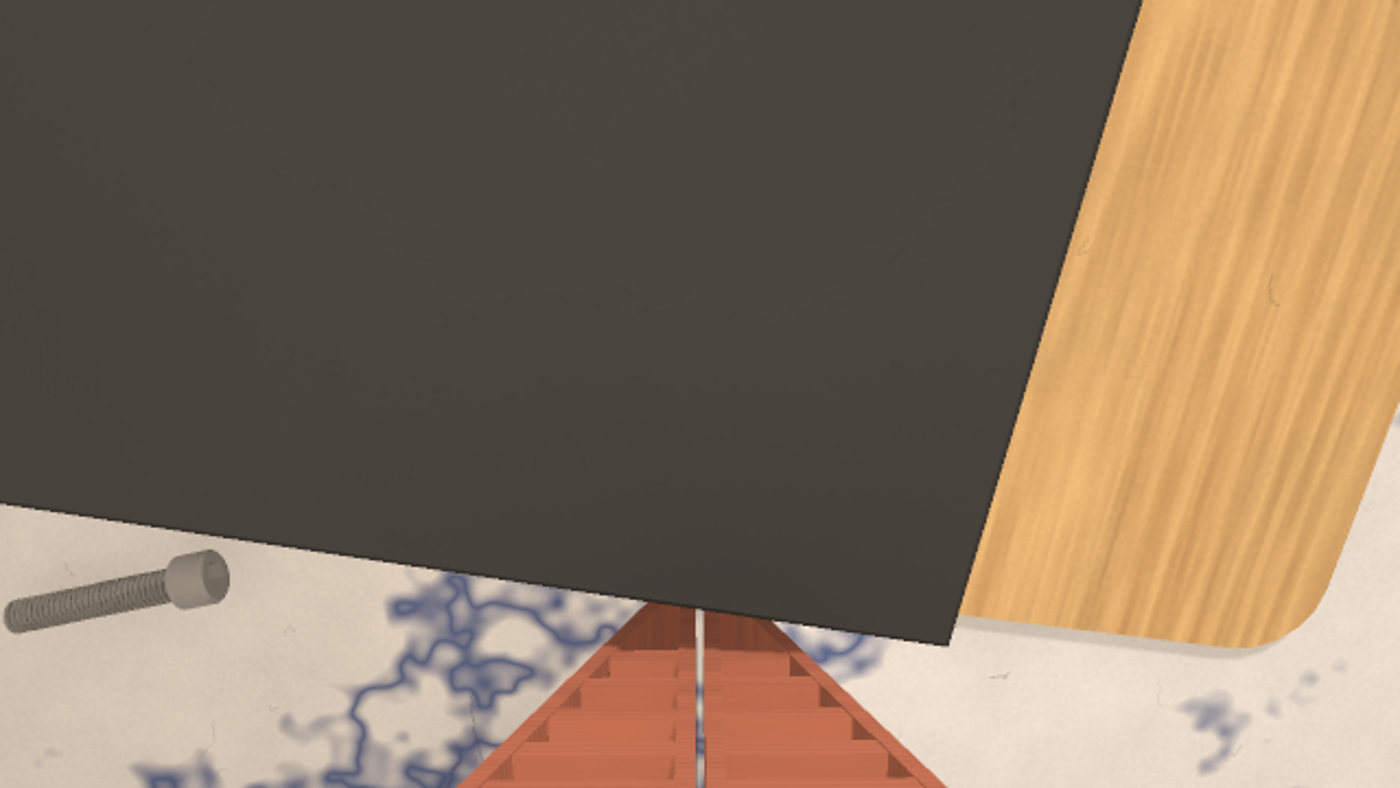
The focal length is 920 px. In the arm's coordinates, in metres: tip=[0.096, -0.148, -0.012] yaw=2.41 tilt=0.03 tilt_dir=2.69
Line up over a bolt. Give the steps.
Bolt: pixel (123, 594)
Going straight down, the gripper lands at: (689, 472)
Offset right in the picture ≈ -0.095 m
Offset up in the picture ≈ -0.018 m
Picture right, in the arm's axes = (cos(yaw), sin(yaw)) = (cos(2.41), sin(2.41)) = (-0.744, 0.668)
Picture up, in the arm's axes = (-sin(yaw), cos(yaw)) = (-0.668, -0.744)
Move = offset right * picture right + offset up * picture up = -0.095 * (-0.744, 0.668) + (-0.018) * (-0.668, -0.744) = (0.083, -0.050) m
Target = tip + move = (0.096, -0.148) + (0.083, -0.050) = (0.179, -0.198) m
Length of the move = sqrt(0.083^2 + (-0.050)^2) = 0.097 m
Lined up before the move (within 0.02 m)? 0.097 >= 0.02, so no
